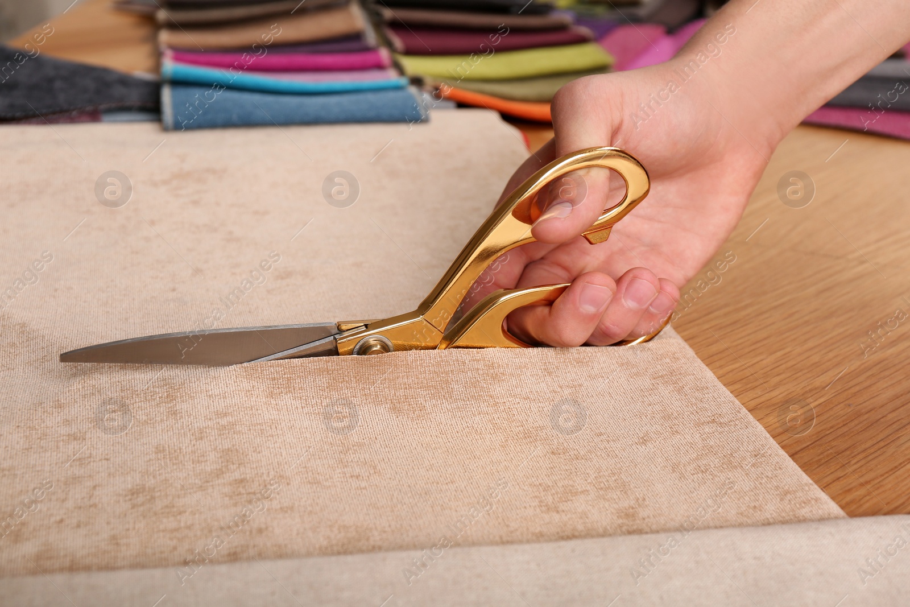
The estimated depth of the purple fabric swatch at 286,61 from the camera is 63 cm.
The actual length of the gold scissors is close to 23 cm.
